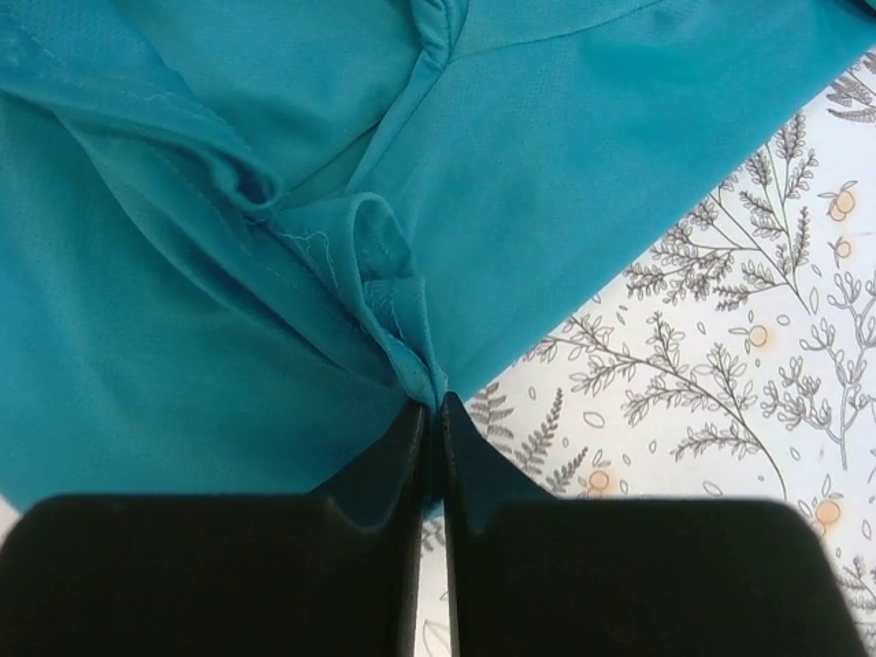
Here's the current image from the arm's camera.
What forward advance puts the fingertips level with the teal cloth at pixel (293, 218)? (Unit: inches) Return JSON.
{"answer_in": 2.1}
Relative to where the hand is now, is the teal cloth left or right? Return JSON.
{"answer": "left"}
